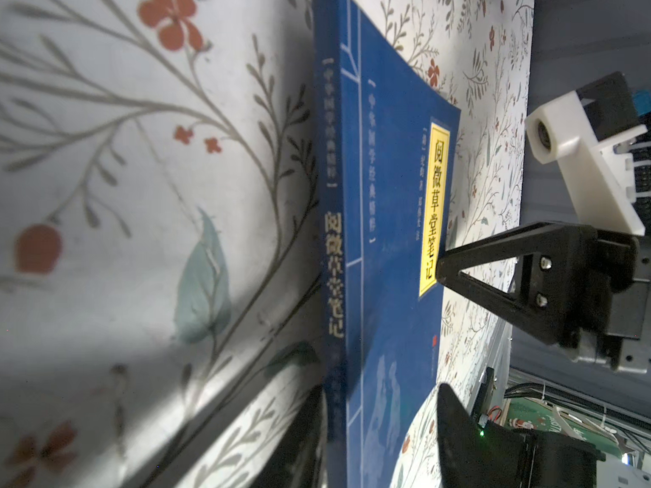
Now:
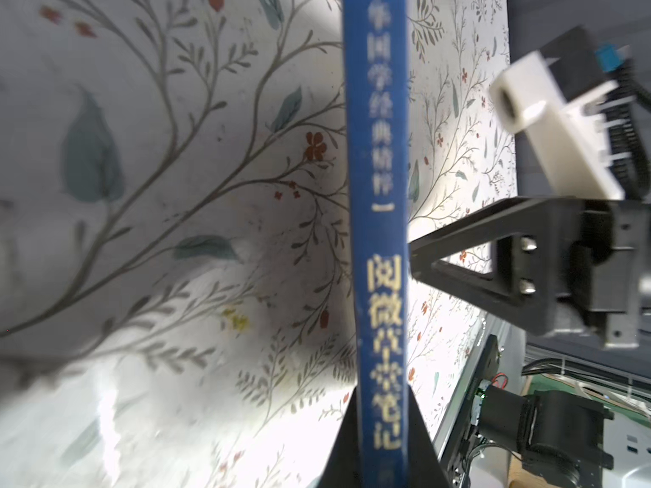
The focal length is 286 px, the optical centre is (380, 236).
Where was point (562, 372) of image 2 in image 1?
[543, 397]
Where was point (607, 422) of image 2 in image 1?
[599, 463]
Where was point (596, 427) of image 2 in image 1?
[589, 469]
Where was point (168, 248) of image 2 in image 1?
[261, 369]
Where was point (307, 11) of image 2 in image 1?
hidden
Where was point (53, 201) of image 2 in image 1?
[164, 351]
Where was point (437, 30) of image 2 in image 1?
[484, 84]
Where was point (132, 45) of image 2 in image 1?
[253, 153]
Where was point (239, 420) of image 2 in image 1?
out of view
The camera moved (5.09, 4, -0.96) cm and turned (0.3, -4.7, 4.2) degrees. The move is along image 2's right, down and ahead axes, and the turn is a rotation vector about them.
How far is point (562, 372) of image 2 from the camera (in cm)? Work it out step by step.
Same point in image 1: (543, 397)
Lens distortion: small, but non-square pixels can throw off triangulation
Depth by eye ≈ 65.8 cm
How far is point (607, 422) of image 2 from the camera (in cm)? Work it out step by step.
Same point in image 1: (599, 463)
Lens distortion: small, but non-square pixels can throw off triangulation
Depth by eye ≈ 31.2 cm
